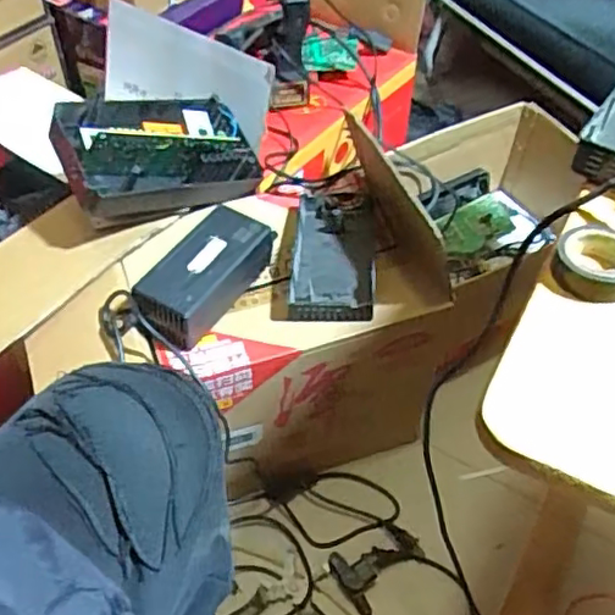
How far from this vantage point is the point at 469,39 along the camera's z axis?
130.6cm

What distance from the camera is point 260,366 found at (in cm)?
72.3

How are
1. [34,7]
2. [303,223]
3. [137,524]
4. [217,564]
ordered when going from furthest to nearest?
[34,7], [303,223], [217,564], [137,524]

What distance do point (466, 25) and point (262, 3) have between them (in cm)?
36.6

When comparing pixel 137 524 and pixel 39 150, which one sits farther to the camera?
pixel 39 150

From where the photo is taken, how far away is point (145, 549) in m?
0.35

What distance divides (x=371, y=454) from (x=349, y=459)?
0.116 feet

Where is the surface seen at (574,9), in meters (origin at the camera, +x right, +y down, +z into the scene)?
(0.410, -0.459, 1.110)

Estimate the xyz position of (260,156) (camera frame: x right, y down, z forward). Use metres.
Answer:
(-0.059, -0.189, 0.900)

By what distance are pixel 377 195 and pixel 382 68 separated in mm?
333

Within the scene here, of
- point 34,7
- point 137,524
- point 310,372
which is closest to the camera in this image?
point 137,524

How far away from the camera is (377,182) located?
82.9cm

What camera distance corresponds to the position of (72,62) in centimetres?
112.5

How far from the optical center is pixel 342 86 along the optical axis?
1.04 m

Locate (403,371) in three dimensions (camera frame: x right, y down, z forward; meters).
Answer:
(0.111, 0.074, 0.826)

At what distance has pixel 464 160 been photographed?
116.1cm

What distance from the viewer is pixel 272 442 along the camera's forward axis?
2.743 feet

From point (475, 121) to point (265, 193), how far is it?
1.422 feet

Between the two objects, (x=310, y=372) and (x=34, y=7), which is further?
(x=34, y=7)

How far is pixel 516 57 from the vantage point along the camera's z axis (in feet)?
4.16

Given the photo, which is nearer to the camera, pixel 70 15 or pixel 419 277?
pixel 419 277

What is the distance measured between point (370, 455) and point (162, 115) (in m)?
0.50
